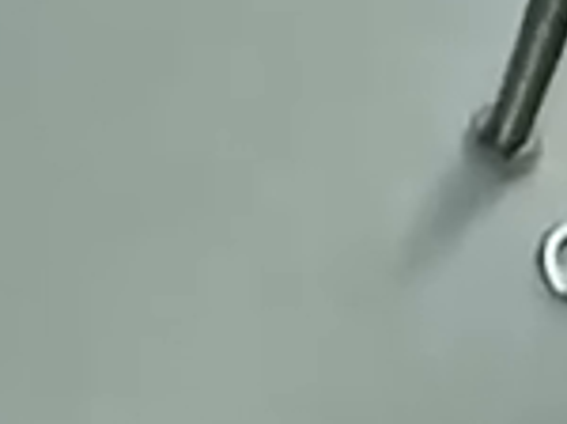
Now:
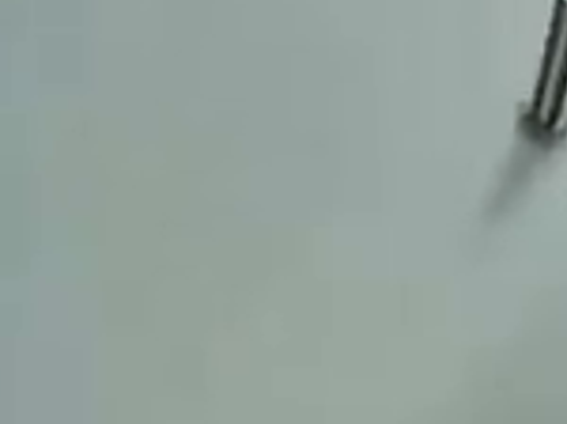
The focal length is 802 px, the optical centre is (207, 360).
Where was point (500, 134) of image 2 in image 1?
[443, 150]
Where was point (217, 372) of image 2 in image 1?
[9, 422]
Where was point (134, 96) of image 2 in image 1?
out of view
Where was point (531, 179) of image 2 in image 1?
[477, 214]
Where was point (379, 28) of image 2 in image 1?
[310, 1]
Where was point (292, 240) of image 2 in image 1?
[140, 257]
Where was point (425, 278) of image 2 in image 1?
[309, 332]
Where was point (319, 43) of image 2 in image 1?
[228, 10]
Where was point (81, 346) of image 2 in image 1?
out of view
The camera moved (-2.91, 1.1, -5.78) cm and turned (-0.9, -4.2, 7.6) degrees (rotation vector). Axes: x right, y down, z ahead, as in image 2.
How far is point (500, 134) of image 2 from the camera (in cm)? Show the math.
Match in image 1: (443, 150)
Lens distortion: too large to triangulate
Depth ≈ 22.2 cm
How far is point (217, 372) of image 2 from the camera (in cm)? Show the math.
Match in image 1: (9, 422)
Lens distortion: small
With the camera's turn undone = (9, 422) rotated by (0.9, 4.2, -7.6) degrees = (79, 430)
Parallax in x = 79 − 217 = -138 px
Pixels from centre = 79 − 207 = -128 px
Depth = (focal length × move right − pixels from centre × move ahead) / parallax = (802 × (-2.91) − (-128) × (-5.78)) / (-138) = (-2333.82 − 739.84) / (-138) = -3073.66 / (-138) = 22.3 cm
